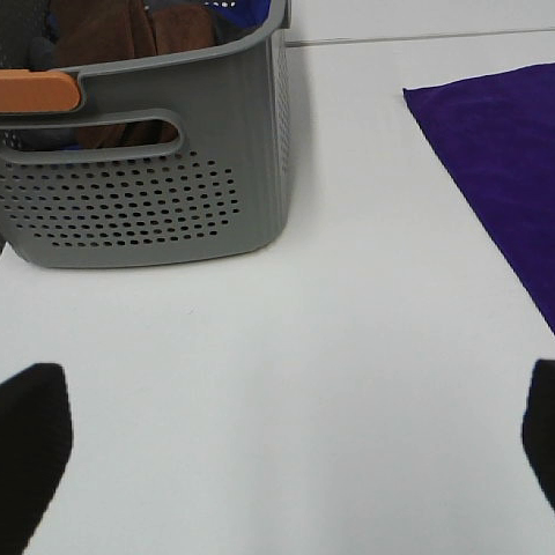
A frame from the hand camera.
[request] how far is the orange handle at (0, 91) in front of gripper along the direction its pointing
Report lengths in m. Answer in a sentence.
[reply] Depth-wise, along the approach, the orange handle at (0, 91) lies in front of the fingers by 0.225m.
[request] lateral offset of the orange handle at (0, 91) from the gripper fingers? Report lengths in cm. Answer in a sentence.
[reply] In the left-right direction, the orange handle at (0, 91) is displaced from the claw by 15.9cm to the left.
